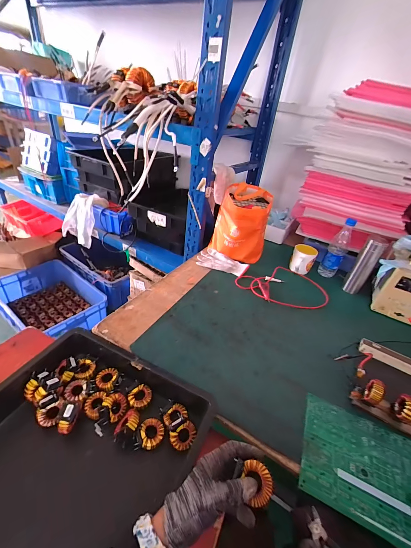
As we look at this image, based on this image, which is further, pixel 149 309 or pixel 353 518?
pixel 149 309

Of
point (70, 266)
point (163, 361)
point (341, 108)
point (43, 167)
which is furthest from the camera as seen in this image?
point (70, 266)

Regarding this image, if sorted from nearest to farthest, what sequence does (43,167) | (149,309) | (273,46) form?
(149,309)
(273,46)
(43,167)

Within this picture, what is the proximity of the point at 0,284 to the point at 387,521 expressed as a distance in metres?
1.87

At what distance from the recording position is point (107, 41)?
1.56 m

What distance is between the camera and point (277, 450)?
44.0 cm

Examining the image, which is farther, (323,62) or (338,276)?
(323,62)

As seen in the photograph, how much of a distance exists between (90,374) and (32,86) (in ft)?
4.36

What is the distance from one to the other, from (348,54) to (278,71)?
0.30m

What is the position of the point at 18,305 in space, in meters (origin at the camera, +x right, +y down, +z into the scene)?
(-1.147, 0.194, 1.488)

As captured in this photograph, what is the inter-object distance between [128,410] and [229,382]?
21.3cm

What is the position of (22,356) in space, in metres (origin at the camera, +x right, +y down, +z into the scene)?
(-0.425, 0.192, 0.565)

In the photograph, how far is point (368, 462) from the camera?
43.9 cm

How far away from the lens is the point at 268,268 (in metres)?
1.21

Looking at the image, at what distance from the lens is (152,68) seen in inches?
62.44

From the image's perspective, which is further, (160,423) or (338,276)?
(338,276)

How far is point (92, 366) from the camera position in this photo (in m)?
0.54

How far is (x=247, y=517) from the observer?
28.9 centimetres

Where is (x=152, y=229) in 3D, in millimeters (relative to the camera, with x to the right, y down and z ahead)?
(-268, -224, 1223)

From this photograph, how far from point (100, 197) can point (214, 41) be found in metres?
0.94

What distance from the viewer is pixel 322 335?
661 millimetres

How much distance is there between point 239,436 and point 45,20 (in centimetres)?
253.8

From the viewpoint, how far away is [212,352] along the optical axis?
590mm
